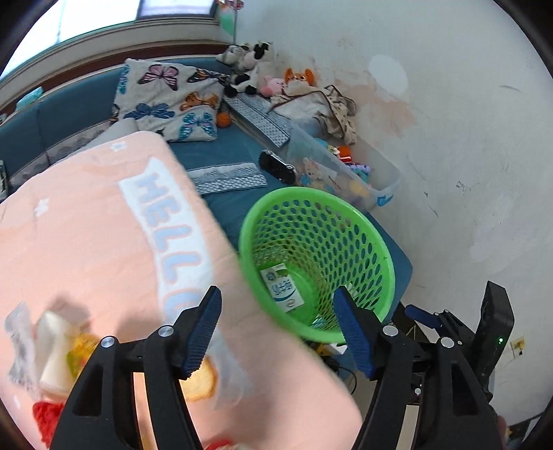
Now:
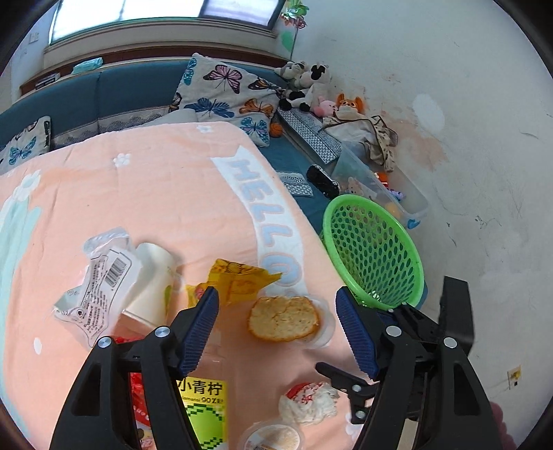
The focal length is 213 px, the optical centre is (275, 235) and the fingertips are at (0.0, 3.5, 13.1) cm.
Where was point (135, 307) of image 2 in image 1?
[46, 377]
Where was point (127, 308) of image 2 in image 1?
[41, 378]
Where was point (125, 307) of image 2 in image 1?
[39, 378]
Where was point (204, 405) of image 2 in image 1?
out of view
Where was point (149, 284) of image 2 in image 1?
[50, 356]
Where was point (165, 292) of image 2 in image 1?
[67, 360]
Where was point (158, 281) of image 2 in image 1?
[57, 351]
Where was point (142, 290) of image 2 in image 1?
[47, 362]
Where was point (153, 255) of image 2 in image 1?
[50, 324]
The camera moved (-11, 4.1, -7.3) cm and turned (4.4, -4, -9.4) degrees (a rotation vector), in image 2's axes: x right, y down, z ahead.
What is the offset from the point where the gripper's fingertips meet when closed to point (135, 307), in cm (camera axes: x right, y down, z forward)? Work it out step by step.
Same point in image 1: (46, 377)
Lens distortion: too large to triangulate
Depth ≈ 14.4 cm
Right of the camera ≈ -11.9 cm
Down from the camera ≈ 6.2 cm
Offset = (right, down, depth) - fingertips = (-11.9, 6.2, 14.4) - (0.0, 3.5, 13.1) = (-11.9, 2.7, 1.3) cm
Is that point where the fingertips would close? no
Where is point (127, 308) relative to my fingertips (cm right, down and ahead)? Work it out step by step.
Same point in image 1: (41, 378)
Lens distortion: too large to triangulate
Depth ≈ 13.8 cm
Right of the camera ≈ -12.4 cm
Down from the camera ≈ 6.1 cm
Offset = (right, down, depth) - fingertips = (-12.4, 6.1, 13.8) - (0.0, 3.5, 13.1) = (-12.4, 2.6, 0.7) cm
Is that point where the fingertips would close? no
